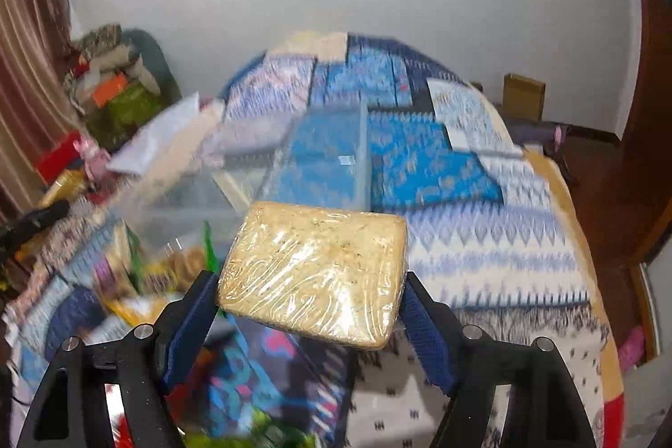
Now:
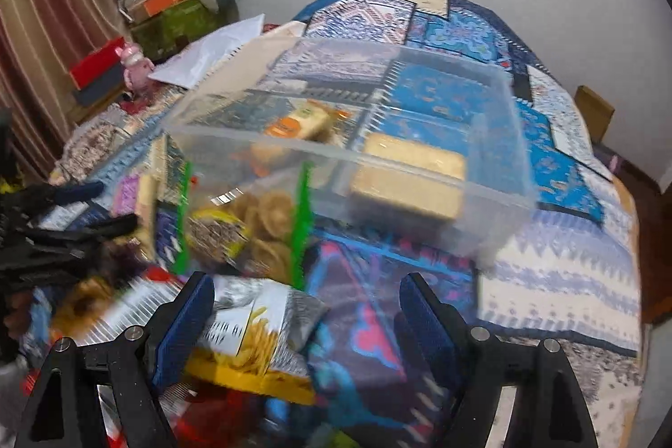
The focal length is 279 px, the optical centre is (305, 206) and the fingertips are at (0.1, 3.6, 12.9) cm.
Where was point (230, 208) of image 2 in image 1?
[165, 264]
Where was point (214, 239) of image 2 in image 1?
[158, 289]
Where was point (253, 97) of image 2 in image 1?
[186, 178]
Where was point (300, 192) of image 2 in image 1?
[207, 243]
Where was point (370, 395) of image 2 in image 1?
[282, 382]
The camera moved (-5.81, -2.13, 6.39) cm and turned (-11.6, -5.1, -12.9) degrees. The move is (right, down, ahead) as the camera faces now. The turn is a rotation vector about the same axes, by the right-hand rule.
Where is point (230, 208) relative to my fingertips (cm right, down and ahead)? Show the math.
Same point in image 1: (165, 264)
Lens distortion: too large to triangulate
Estimated depth ~ 15.0 cm
Right of the camera = (x - centre x) * depth / focal length = (230 - 305) * 15.0 / 279 = -4.0 cm
Down from the camera = (y - centre y) * depth / focal length = (208 - 206) * 15.0 / 279 = 0.1 cm
From the fingertips = (right, down, depth) - fingertips = (-4.0, 0.1, 15.0) - (0.1, 3.6, 12.9) = (-4.1, -3.5, 2.1) cm
Between the fingers? no
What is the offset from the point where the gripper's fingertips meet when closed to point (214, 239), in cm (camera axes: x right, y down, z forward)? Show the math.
Same point in image 1: (158, 289)
Lens distortion: too large to triangulate
Estimated depth ~ 14.6 cm
Right of the camera ~ -5.0 cm
Down from the camera ~ 1.8 cm
From the fingertips = (right, down, depth) - fingertips = (-5.0, 1.8, 14.6) - (0.1, 3.6, 12.9) = (-5.1, -1.8, 1.7) cm
Between the fingers? no
